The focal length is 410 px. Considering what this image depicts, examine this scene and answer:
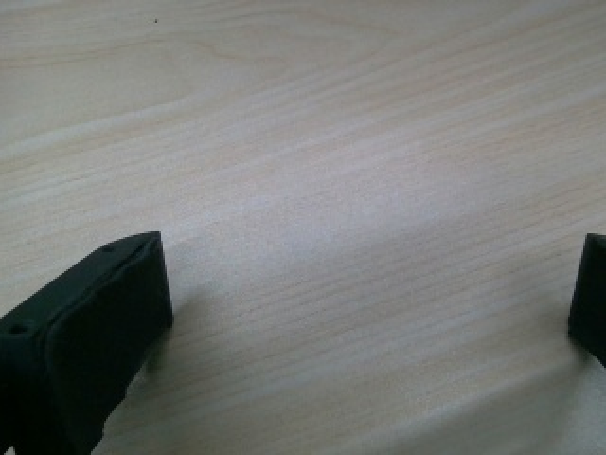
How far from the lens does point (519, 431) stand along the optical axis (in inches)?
3.24

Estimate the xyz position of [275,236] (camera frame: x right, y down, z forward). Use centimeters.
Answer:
(-0.7, 0.2, 10.6)

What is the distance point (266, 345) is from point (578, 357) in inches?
2.77

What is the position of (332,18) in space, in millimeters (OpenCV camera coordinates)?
(10, -72, 141)

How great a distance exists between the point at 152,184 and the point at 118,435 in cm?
6.1

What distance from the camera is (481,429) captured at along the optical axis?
8.3 cm

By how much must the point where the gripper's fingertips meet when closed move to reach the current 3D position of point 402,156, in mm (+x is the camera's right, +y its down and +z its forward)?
(9, -26, 2)

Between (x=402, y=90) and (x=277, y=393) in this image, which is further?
(x=402, y=90)

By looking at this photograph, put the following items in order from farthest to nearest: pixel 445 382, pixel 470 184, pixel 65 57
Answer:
pixel 65 57 > pixel 470 184 > pixel 445 382

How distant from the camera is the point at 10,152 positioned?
0.123 meters

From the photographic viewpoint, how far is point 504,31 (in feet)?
0.437

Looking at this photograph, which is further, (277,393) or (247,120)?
(247,120)

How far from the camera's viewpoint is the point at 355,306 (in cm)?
9.6

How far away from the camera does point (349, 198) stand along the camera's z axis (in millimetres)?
109

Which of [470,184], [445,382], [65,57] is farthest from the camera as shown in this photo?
[65,57]

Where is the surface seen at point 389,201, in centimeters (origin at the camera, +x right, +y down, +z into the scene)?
(2.3, -0.7, 10.8)

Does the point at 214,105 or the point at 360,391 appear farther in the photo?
the point at 214,105

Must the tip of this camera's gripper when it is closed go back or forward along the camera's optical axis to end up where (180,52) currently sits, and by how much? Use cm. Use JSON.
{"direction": "forward", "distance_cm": 2.6}

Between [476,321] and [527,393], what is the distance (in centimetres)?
1.8

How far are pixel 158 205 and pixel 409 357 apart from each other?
7.5cm

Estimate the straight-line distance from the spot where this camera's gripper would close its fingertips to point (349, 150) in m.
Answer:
0.029

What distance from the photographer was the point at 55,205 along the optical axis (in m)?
0.114

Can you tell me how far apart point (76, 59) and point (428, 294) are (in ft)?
0.437

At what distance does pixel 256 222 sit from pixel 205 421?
4.8 centimetres

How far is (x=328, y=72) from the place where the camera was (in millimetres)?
129

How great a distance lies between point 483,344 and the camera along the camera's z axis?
0.090 meters

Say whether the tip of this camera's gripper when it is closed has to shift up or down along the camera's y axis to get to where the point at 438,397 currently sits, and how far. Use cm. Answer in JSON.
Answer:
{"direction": "down", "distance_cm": 3.0}
